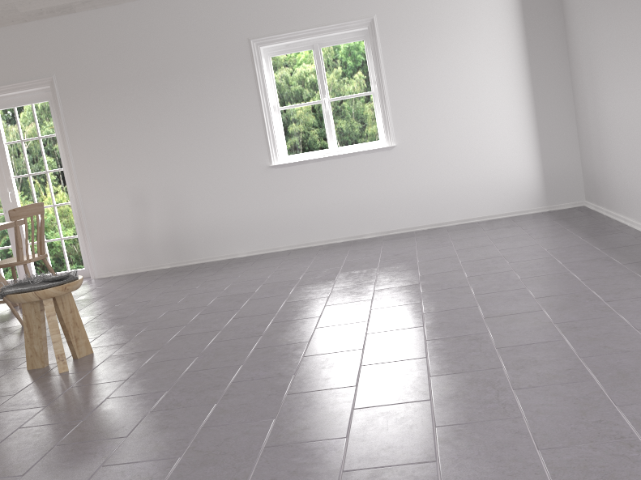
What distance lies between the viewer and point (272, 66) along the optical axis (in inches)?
281

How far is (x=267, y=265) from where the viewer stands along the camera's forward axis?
21.1 ft

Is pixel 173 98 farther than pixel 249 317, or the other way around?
pixel 173 98

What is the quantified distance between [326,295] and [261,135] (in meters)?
2.69

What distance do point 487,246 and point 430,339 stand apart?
229cm

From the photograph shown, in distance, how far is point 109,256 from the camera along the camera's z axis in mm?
7428

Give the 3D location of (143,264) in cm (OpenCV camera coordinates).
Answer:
(-182, 25, 740)

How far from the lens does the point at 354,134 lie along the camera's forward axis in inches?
282

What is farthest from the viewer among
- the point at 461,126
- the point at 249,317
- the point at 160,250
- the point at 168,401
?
the point at 160,250

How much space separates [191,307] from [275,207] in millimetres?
2158

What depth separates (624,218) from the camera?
5560 mm

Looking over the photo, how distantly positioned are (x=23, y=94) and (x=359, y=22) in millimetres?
3547

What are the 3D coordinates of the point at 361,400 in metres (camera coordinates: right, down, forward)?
(0.16, 0.63, 2.84)

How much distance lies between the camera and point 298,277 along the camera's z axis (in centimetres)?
565

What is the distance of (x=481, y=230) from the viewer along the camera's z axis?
6394mm

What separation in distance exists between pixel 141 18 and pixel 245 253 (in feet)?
8.25

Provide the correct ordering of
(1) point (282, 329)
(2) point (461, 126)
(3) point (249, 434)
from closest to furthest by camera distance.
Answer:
(3) point (249, 434) < (1) point (282, 329) < (2) point (461, 126)

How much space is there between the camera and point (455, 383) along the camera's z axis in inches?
112

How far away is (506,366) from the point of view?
293cm

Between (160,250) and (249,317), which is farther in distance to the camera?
(160,250)

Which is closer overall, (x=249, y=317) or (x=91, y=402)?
(x=91, y=402)

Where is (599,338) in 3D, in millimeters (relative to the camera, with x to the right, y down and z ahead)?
(1197, 424, 3066)

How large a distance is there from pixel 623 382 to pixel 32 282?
3242mm
